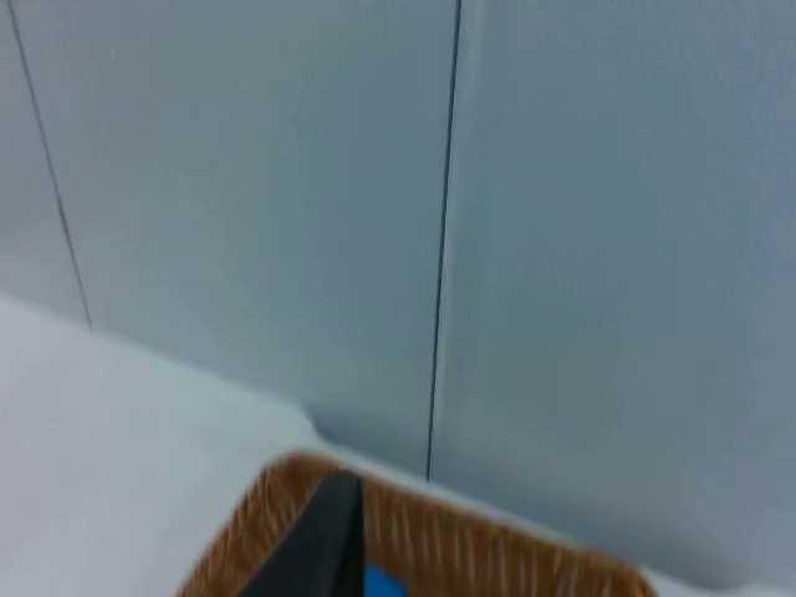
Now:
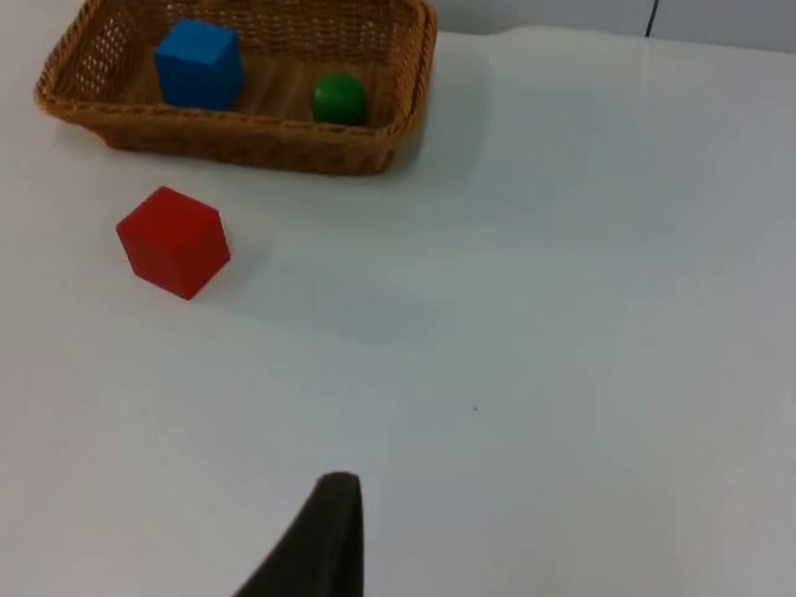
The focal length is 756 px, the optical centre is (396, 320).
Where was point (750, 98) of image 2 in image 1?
out of view
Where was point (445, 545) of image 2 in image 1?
out of view
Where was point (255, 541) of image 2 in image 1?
out of view
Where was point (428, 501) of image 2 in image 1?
out of view
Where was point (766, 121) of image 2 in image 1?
out of view
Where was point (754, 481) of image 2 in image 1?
out of view
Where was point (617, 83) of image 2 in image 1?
out of view
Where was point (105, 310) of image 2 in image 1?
out of view
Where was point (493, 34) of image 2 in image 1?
[715, 579]
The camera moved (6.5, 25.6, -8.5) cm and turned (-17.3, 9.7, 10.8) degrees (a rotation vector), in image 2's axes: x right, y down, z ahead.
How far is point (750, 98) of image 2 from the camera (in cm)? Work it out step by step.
Same point in image 1: out of view, so can't triangulate
Depth by eye ≈ 66.5 cm
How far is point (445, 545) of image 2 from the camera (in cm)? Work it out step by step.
Same point in image 1: out of view, so can't triangulate
Depth by eye ≈ 41.3 cm
